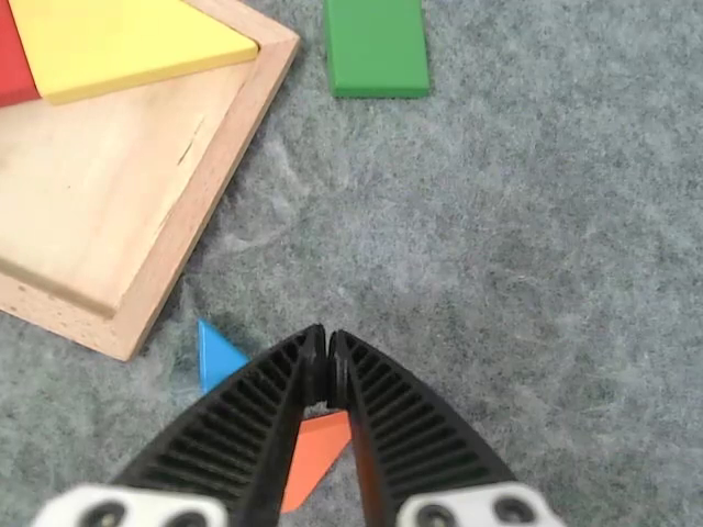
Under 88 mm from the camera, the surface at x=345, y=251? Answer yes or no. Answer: no
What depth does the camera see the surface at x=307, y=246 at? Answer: The depth is 174 mm.
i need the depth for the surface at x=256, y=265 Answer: 169 mm from the camera.
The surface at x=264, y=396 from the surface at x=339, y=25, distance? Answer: 134 mm
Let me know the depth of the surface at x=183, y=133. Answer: Looks like 167 mm.
